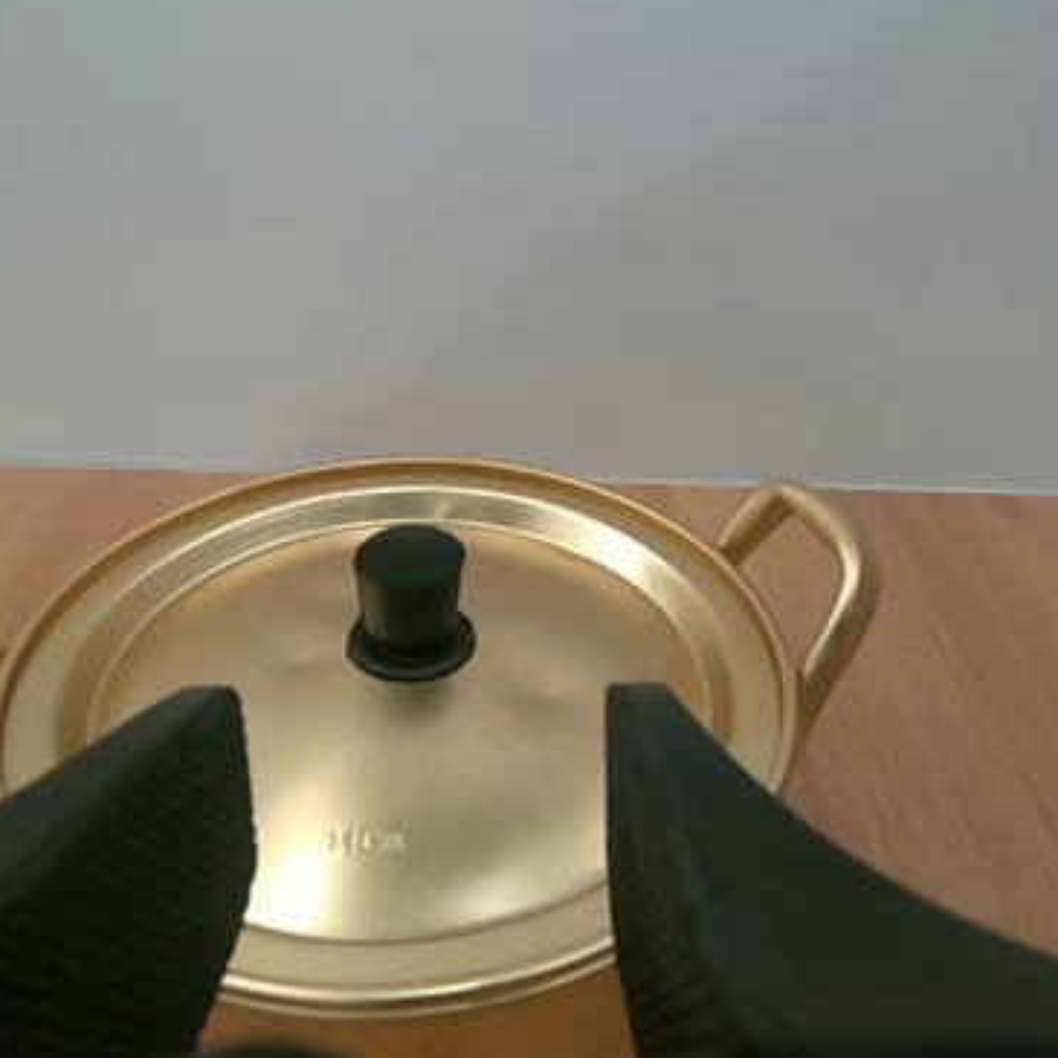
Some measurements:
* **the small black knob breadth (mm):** 21
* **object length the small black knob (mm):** 32
